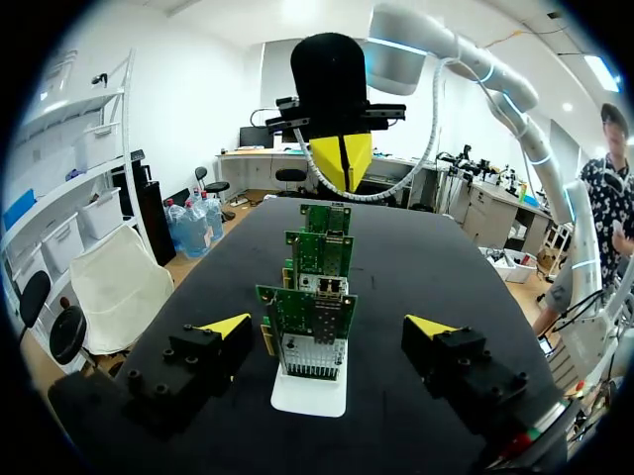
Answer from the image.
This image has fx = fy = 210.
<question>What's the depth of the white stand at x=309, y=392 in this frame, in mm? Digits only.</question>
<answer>185</answer>
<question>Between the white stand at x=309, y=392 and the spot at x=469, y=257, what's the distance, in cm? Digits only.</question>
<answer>48.9</answer>
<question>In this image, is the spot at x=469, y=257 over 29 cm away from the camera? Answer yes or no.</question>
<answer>Yes.</answer>
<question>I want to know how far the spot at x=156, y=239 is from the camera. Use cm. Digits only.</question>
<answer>133.2</answer>
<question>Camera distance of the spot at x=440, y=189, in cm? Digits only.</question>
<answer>235.7</answer>
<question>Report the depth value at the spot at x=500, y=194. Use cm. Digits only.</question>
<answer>153.1</answer>
